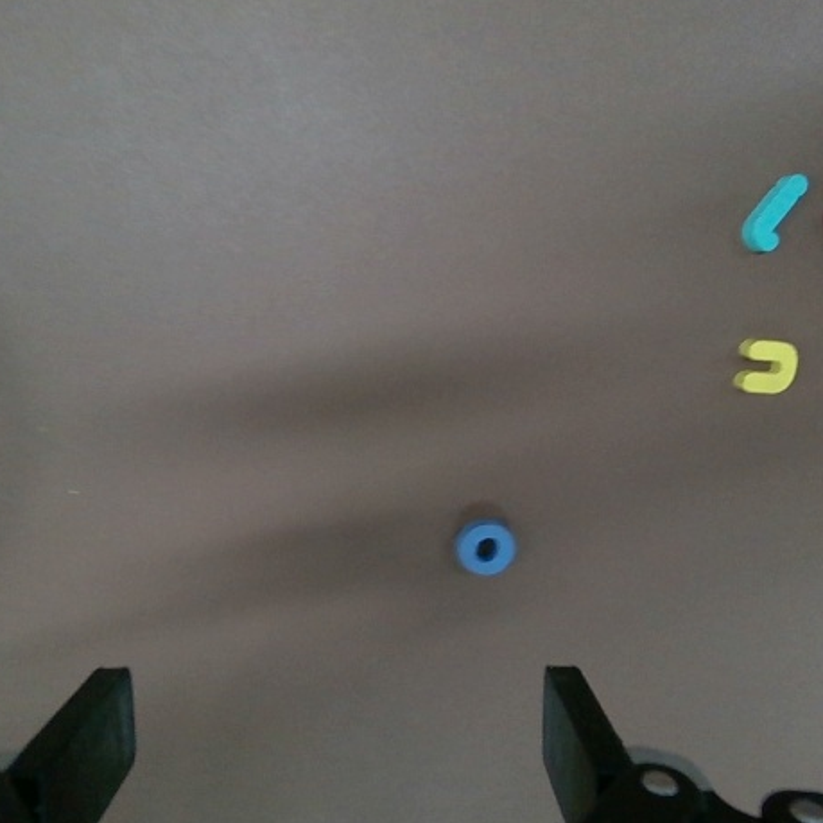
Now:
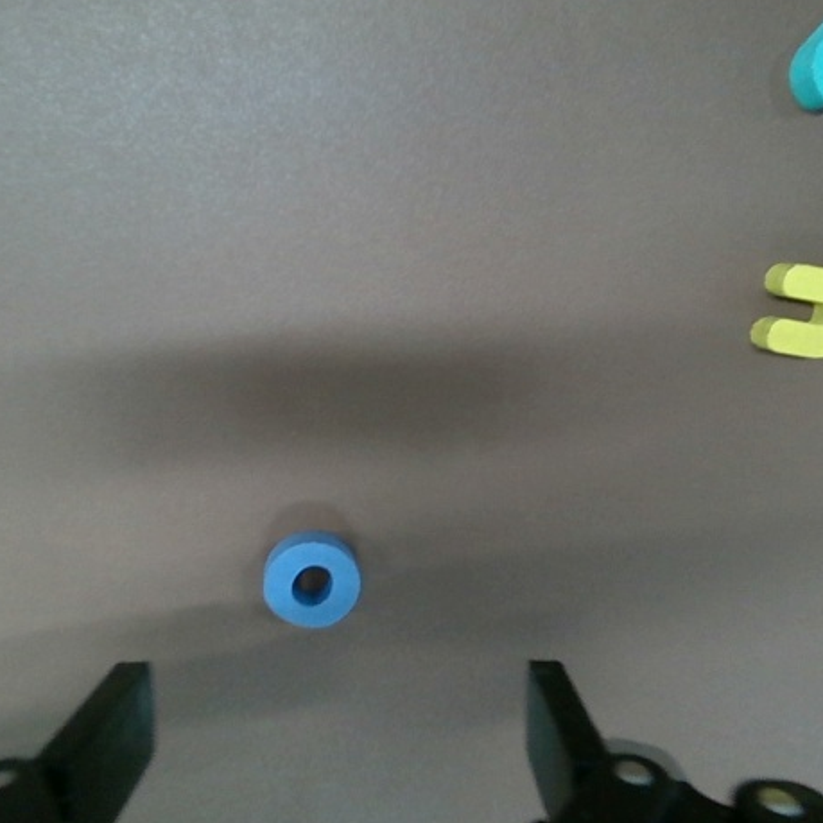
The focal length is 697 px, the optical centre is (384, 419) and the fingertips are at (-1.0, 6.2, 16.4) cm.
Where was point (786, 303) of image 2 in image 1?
[753, 363]
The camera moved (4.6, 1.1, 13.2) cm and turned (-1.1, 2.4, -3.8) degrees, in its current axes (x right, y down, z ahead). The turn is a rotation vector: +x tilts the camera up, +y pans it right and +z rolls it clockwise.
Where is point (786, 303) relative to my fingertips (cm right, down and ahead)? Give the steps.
Same point in image 1: (753, 363)
Lens distortion: small
Corrected for the turn = (753, 363) rotated by (1.1, -2.4, 3.8) degrees = (720, 374)
Parallax in y = 374 − 303 = 71 px
Pixels from centre = 374 − 419 = -45 px
Depth = (focal length × move down − pixels from centre × move ahead) ÷ parallax = (697 × 1.1 − (-45) × 13.2) ÷ 71 = (766.7 − (-594)) ÷ 71 = 1360.7 ÷ 71 = 19.2 cm
Right of the camera = (x − centre x) × depth ÷ focal length = (786 − 384) × 19.2 ÷ 697 = 11.1 cm
Down from the camera = (y − centre y) × depth ÷ focal length = (303 − 419) × 19.2 ÷ 697 = -3.2 cm
Offset = (right, down, depth) − fingertips = (11.1, -3.2, 19.2) − (-1.0, 6.2, 16.4) = (12.1, -9.4, 2.8) cm
Is that point where the fingertips would close? no
